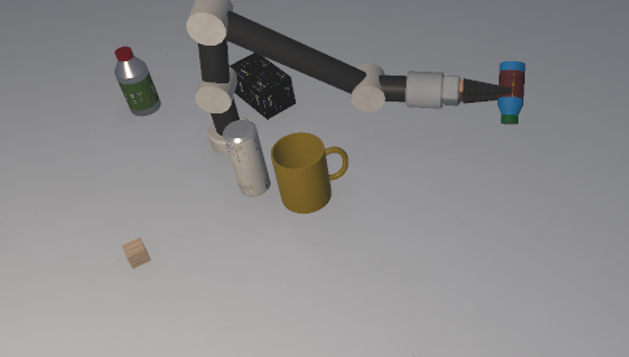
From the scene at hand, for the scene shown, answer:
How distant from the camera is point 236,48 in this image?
1429mm

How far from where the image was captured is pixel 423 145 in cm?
114.8

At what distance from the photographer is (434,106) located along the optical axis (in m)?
1.096

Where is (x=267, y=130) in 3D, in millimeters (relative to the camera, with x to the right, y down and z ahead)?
(-86, -90, 1228)

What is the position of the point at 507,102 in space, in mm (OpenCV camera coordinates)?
(328, -130, 1057)

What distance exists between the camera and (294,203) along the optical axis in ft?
3.473

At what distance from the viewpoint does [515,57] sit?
129.2cm

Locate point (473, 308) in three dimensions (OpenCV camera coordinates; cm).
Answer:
(23.0, 18.7, 90.4)

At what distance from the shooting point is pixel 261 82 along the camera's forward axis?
1.222 metres

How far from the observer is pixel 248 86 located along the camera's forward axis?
123.8 centimetres

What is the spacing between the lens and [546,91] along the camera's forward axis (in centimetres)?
120.7

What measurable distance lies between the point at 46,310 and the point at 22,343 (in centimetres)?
5.5

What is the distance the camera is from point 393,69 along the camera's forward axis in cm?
131.3
